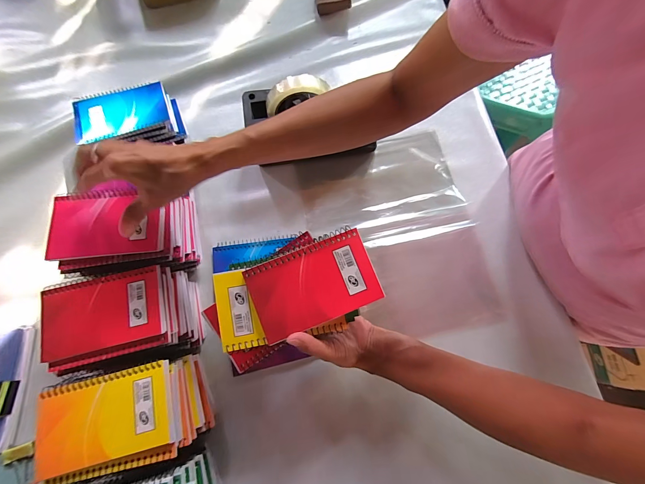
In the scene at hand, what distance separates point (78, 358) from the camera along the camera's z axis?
325 millimetres

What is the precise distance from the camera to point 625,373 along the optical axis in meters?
0.868

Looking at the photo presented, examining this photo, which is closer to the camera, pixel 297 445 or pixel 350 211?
pixel 297 445

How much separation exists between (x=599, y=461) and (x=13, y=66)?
41.69 inches

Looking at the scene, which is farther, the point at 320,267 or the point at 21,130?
the point at 21,130

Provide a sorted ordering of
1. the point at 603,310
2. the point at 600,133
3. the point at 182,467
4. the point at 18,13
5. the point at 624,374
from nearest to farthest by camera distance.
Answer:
the point at 600,133 → the point at 182,467 → the point at 603,310 → the point at 18,13 → the point at 624,374

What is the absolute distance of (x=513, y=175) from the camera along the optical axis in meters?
0.462

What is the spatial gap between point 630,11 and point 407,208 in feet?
1.050

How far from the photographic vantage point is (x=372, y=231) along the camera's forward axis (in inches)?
17.97

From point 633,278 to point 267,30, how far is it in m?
0.672

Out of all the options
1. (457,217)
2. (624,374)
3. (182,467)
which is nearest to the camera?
(182,467)

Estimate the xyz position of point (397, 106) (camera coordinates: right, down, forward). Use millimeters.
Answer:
(78, -141, 302)

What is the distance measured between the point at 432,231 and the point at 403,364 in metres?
0.228

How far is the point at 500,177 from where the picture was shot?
19.01 inches

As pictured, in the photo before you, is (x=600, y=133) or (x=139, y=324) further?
(x=139, y=324)

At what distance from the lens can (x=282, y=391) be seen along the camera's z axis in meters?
0.391

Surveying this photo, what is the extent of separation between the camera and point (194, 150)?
282 millimetres

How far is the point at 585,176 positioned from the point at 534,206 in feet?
0.547

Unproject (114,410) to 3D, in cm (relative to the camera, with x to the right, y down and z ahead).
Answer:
(-21.8, 17.6, 30.5)

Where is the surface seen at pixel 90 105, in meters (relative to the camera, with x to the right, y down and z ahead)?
(-0.373, -0.219, 0.467)

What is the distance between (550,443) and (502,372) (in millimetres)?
63

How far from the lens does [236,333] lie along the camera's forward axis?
11.82 inches

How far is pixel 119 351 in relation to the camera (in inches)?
12.85
